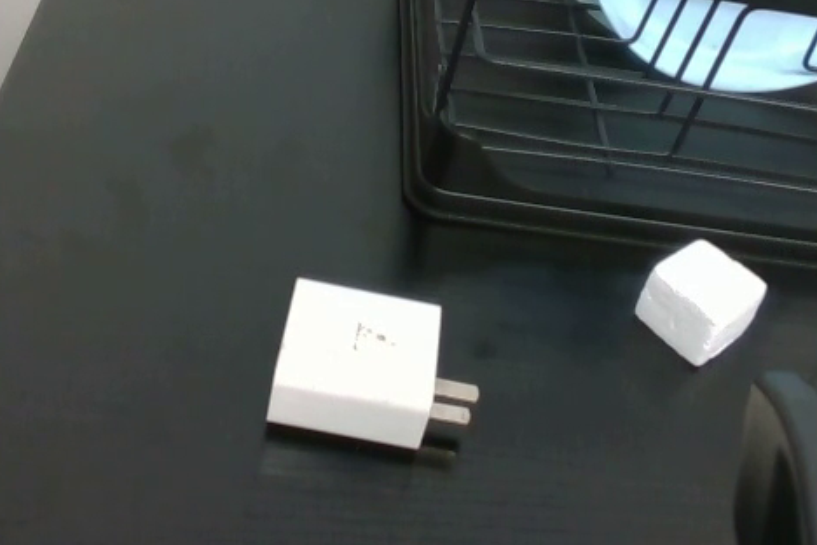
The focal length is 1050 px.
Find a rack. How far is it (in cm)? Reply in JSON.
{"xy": [582, 124], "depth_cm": 49.7}
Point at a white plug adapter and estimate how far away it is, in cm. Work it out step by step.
Pixel: (360, 351)
Opposite edges: (279, 349), (476, 387)
Span in the image = sqrt((476 - 279)^2 + (387 - 349)^2) = 201 px
Real span ≈ 6.8 cm
Depth = focal length * real span / span in the image = 1050 * 6.8 / 201 = 35.5 cm
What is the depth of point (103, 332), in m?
0.367
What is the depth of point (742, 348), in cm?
42.8
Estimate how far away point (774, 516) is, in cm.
9.9
